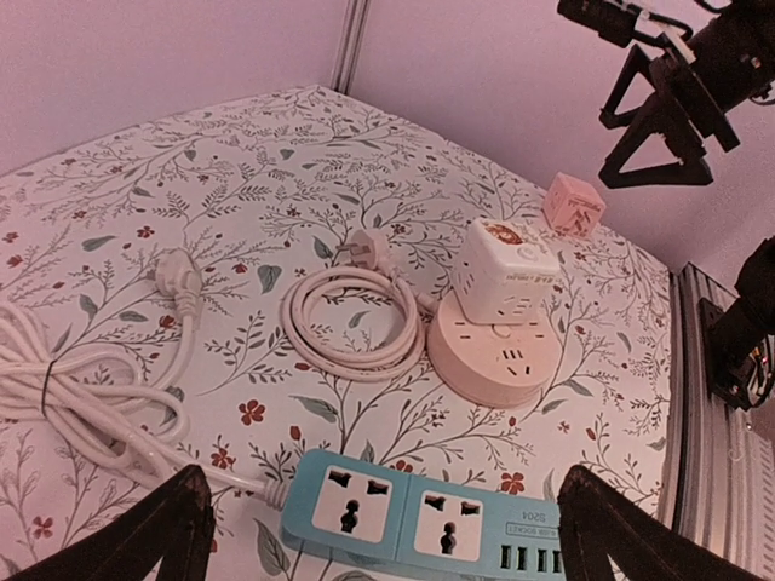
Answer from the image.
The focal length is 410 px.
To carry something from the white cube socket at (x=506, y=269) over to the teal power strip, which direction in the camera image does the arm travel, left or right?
left
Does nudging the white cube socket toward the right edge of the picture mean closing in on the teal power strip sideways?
no
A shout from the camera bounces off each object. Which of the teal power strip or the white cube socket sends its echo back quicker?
the teal power strip
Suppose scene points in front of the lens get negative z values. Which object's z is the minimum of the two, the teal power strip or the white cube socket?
the white cube socket
